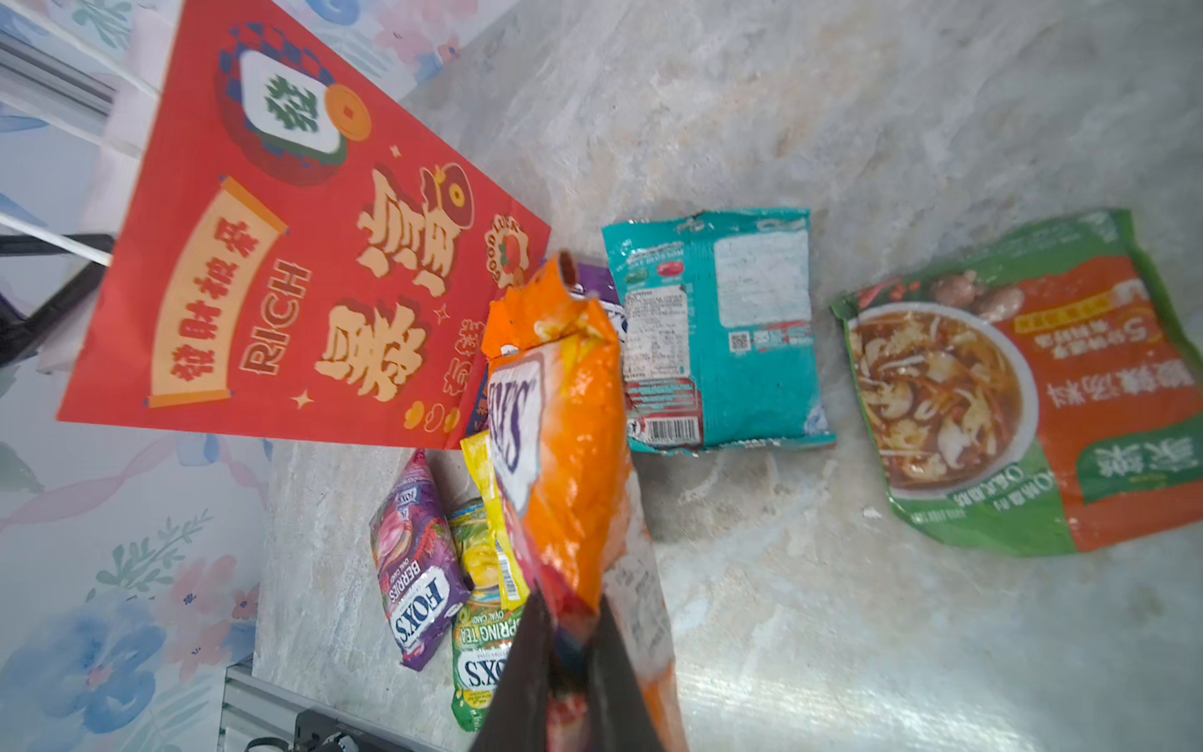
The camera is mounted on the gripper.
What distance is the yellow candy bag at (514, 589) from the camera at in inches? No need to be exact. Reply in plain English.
The photo places the yellow candy bag at (514, 589) at a depth of 13 in.

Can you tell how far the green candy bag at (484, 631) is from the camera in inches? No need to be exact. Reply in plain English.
The camera sees the green candy bag at (484, 631) at a depth of 13 in.

